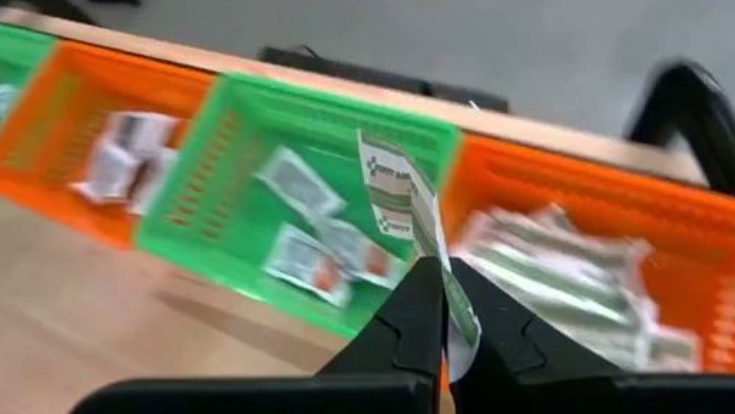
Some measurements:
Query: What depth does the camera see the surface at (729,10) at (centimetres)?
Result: 110.8 cm
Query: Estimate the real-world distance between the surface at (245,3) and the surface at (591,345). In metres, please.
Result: 1.702 m
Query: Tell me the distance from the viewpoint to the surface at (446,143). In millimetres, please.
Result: 228 mm
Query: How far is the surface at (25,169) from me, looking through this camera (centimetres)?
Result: 33.6 cm
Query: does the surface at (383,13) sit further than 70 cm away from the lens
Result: yes
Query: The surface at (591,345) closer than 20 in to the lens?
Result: yes
